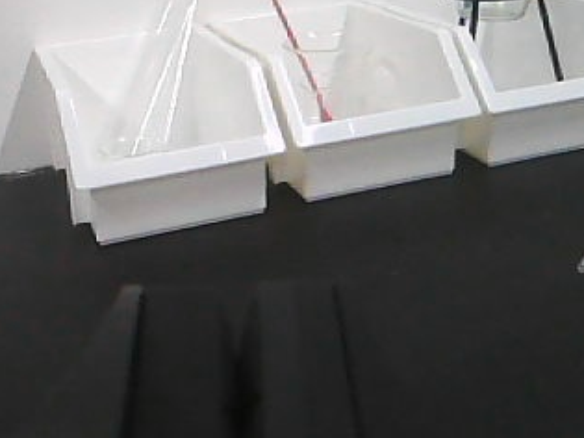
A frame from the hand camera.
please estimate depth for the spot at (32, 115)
0.812 metres
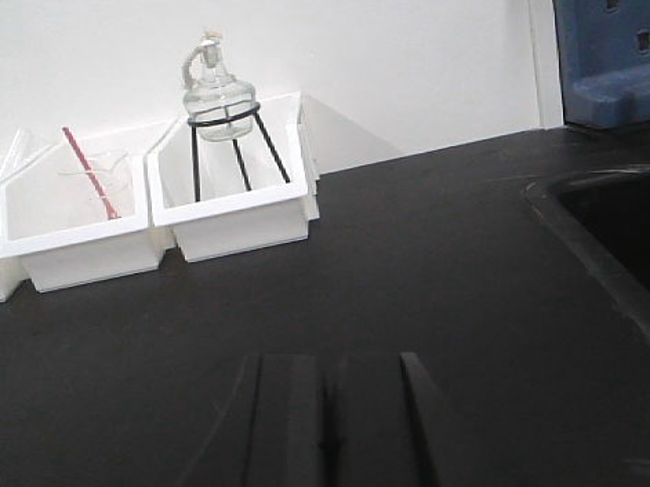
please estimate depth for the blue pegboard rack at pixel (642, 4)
0.770 metres
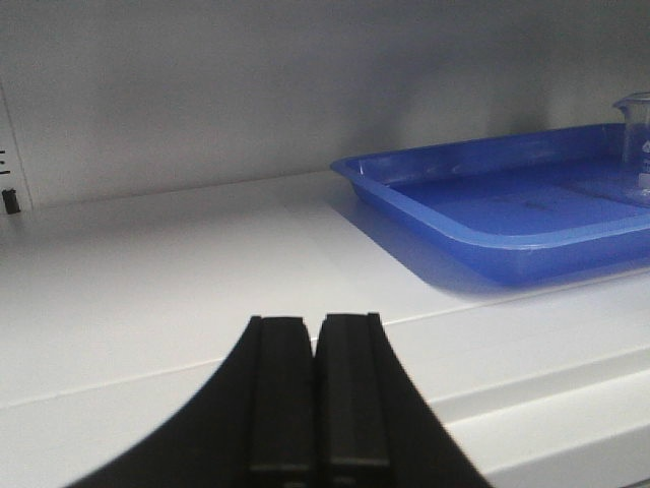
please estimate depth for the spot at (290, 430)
0.077 metres
